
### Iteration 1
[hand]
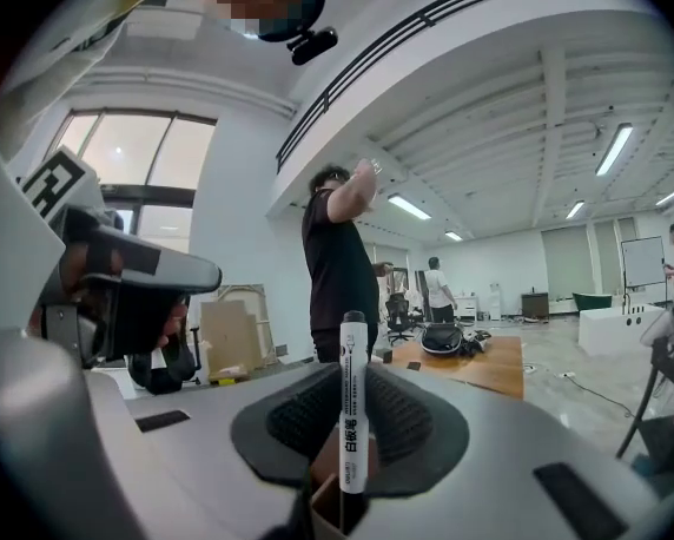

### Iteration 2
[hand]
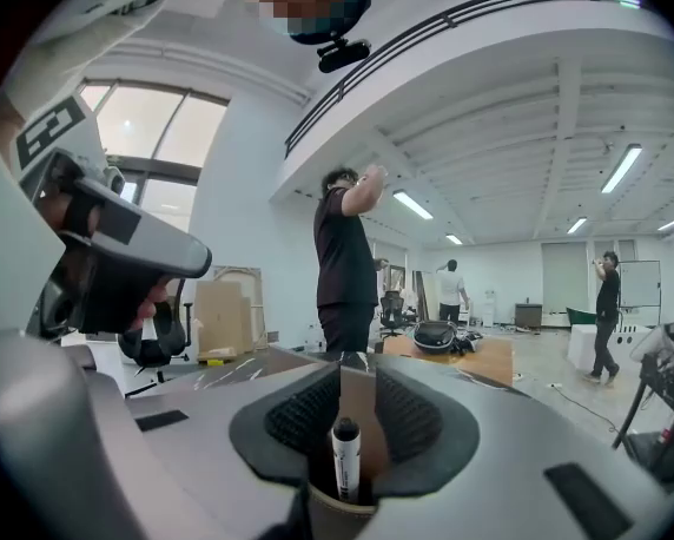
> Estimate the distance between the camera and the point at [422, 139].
1.62 metres or so.
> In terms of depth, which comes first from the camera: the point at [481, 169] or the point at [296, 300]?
The point at [481, 169] is closest.
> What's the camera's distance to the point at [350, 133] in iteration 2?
Its depth is about 1.41 metres.
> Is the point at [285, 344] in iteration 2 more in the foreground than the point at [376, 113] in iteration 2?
no
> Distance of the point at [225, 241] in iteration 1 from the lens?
The depth is 2.59 metres.
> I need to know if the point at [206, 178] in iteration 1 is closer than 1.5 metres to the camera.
no
